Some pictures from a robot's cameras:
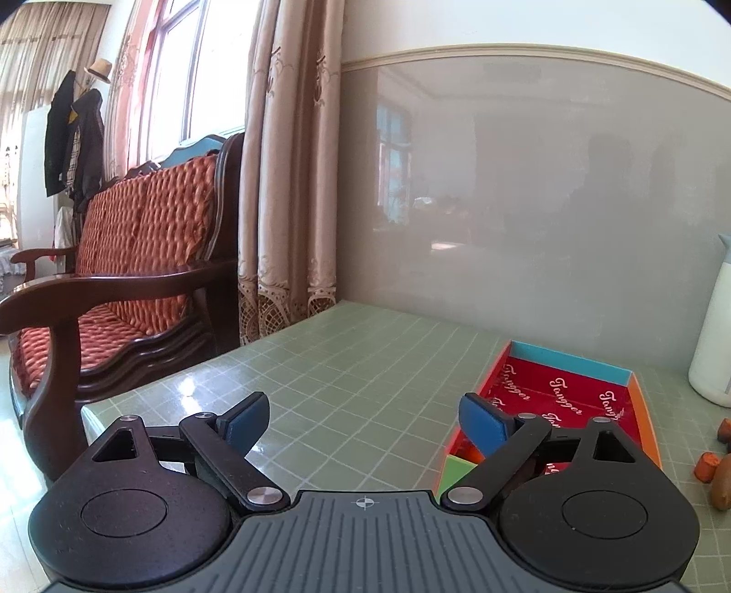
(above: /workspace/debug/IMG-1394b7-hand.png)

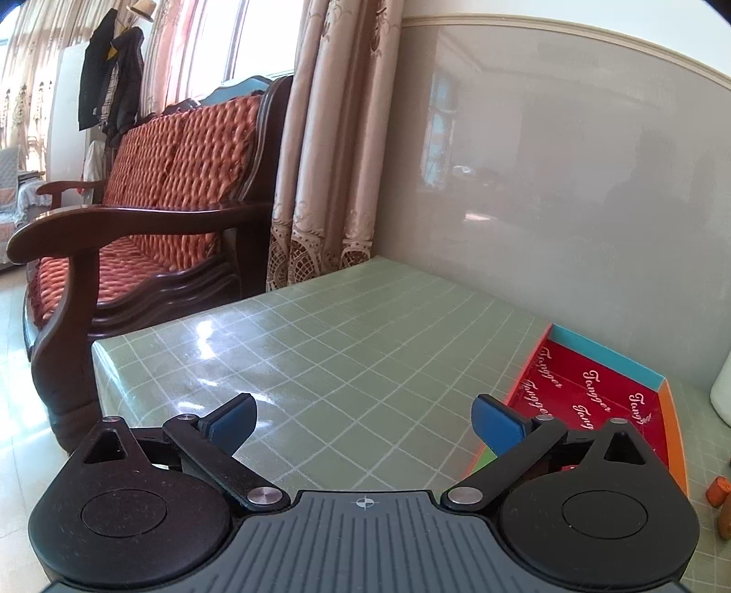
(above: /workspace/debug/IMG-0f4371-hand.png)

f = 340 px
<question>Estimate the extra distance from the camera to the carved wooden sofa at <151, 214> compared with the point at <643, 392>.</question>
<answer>~0.201 meters.</answer>
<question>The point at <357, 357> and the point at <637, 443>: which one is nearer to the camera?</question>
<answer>The point at <637, 443>.</answer>
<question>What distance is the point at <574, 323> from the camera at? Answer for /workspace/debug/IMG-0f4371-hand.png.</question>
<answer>~0.512 meters.</answer>
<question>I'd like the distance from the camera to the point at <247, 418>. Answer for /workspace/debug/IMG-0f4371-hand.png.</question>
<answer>~0.121 meters.</answer>
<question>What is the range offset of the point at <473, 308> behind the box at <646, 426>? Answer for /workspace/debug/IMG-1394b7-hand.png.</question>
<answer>~0.401 meters.</answer>
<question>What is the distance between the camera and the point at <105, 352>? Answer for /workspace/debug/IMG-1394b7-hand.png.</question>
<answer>~0.636 meters.</answer>
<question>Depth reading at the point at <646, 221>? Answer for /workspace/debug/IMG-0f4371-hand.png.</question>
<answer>~0.391 meters.</answer>
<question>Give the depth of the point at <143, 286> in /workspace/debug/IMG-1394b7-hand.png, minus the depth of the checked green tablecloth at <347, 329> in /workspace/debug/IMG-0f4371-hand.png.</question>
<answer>0.152 meters.</answer>
